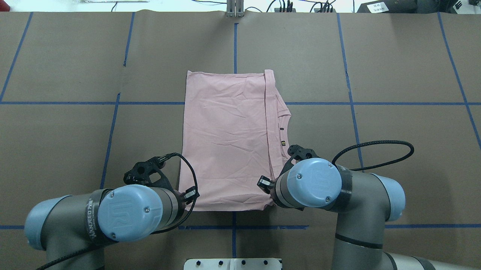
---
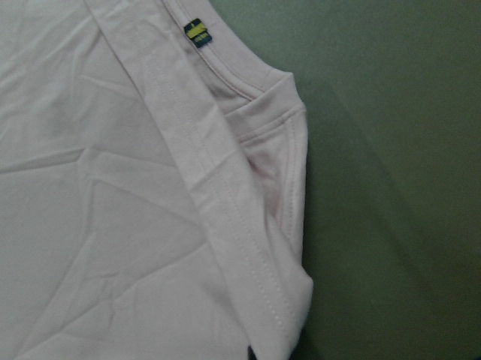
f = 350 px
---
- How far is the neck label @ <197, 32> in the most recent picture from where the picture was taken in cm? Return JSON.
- {"estimate_cm": 21.3}
